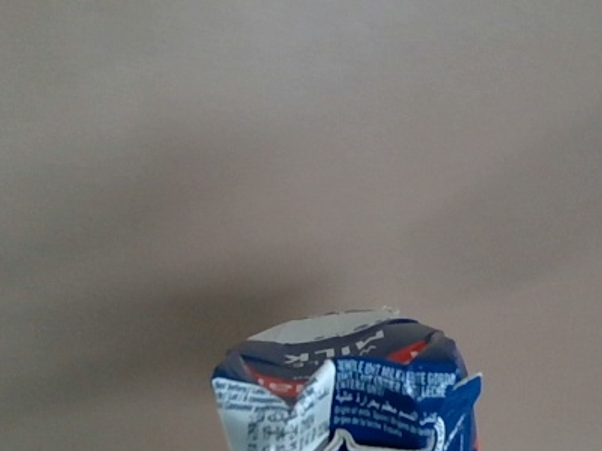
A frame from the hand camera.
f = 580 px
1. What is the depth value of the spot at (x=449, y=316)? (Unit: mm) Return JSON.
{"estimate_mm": 475}
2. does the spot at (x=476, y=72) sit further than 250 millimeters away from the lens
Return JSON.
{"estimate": true}
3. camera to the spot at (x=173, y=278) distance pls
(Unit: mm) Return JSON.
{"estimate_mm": 447}
